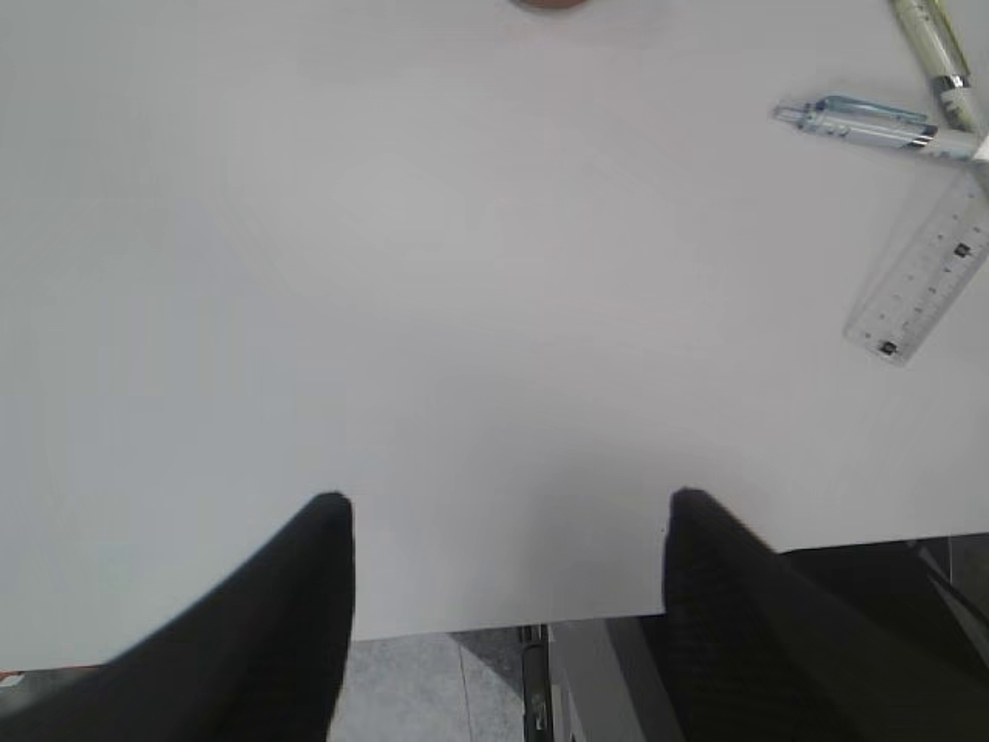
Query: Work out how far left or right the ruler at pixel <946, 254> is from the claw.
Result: 0.190 m to the right
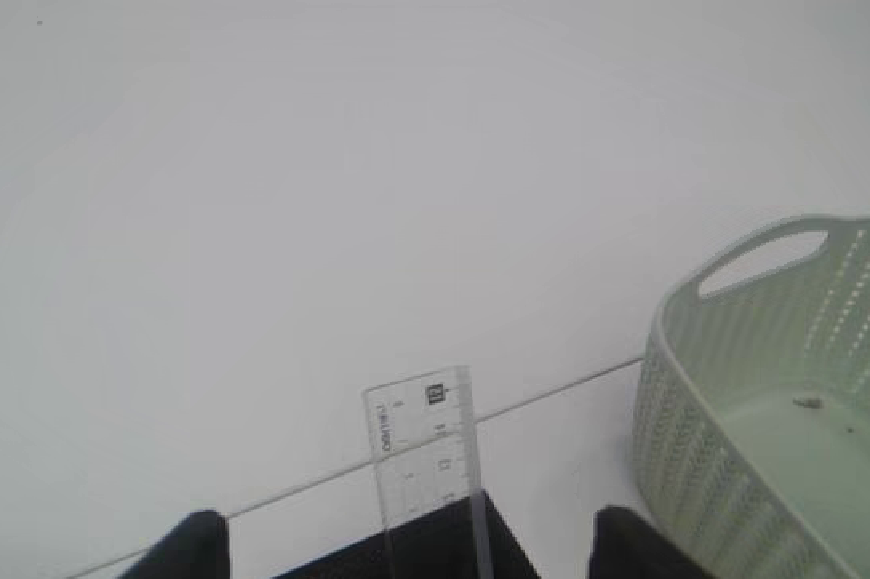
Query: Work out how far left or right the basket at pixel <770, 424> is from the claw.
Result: 0.168 m to the right
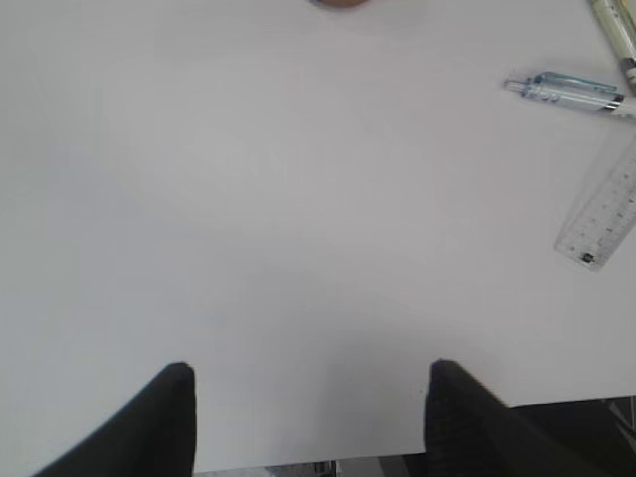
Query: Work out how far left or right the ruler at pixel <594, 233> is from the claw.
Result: 0.172 m to the right
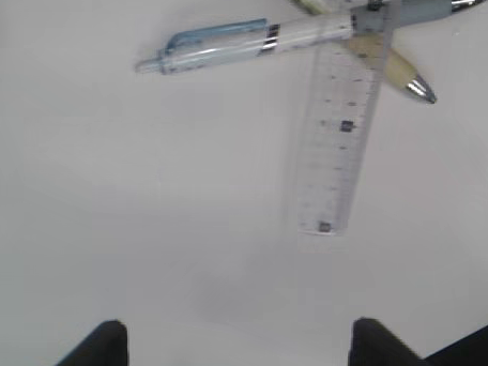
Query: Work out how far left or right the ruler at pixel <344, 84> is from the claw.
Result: 0.048 m to the right
